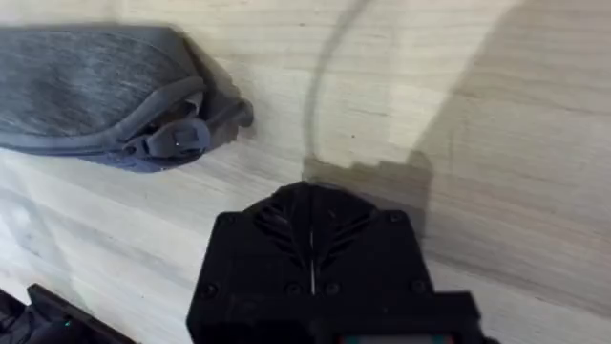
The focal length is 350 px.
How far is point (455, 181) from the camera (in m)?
0.168
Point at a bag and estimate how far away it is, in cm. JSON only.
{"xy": [109, 94], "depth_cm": 17.6}
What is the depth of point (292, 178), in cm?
21.2
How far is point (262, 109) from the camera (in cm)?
20.3
